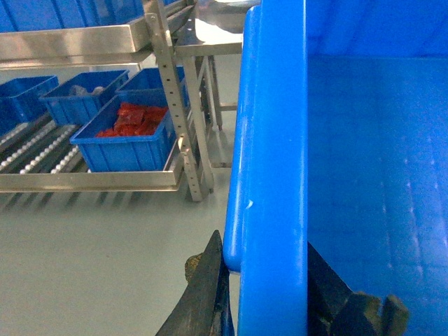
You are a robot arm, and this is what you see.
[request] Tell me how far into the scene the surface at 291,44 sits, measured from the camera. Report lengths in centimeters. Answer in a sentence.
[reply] From where the picture was taken, the surface at 291,44 is about 9 centimeters away.
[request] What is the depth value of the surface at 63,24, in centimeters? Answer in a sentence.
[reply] In this image, the depth of the surface at 63,24 is roughly 78 centimeters.
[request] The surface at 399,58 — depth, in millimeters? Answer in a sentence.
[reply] Relative to the camera, the surface at 399,58 sits at a depth of 259 millimeters.
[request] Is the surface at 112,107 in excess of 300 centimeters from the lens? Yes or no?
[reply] No.
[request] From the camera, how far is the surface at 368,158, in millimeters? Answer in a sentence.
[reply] The camera sees the surface at 368,158 at a depth of 240 millimeters.
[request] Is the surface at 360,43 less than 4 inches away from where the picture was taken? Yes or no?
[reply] No.
